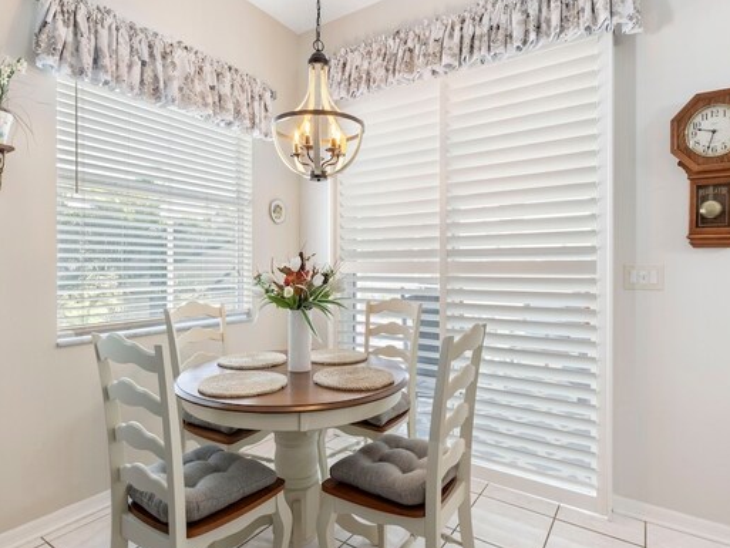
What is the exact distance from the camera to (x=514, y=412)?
2422mm

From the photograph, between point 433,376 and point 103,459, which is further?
point 433,376

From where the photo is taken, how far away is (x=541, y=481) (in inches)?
92.7

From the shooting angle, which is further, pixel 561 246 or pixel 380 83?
pixel 380 83

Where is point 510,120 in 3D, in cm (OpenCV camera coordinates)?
(80, -85, 243)

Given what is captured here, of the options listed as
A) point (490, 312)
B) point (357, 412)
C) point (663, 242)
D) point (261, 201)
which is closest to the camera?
point (357, 412)

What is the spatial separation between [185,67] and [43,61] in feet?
2.40

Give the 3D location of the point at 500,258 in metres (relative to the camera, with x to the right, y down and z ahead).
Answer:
(0.77, -0.09, 2.49)

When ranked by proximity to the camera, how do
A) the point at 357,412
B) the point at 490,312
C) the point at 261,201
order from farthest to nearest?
1. the point at 261,201
2. the point at 490,312
3. the point at 357,412

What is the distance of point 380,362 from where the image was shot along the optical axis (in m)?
2.02

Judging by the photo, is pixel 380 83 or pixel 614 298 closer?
pixel 614 298

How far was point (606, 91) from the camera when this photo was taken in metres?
2.15

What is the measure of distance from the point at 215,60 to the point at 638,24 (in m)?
2.28

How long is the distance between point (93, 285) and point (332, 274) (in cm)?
129

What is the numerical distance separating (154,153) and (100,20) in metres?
0.66

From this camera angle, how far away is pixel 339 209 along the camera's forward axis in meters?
3.19

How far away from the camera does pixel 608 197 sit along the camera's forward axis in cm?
214

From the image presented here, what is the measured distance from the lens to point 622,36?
7.10 ft

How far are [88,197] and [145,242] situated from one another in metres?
0.37

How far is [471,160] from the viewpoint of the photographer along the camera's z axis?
2.56 metres

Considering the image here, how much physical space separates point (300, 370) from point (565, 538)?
143 centimetres

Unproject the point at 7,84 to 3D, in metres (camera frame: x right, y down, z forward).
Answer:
(-1.47, -0.78, 1.79)

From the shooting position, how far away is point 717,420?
1988 millimetres
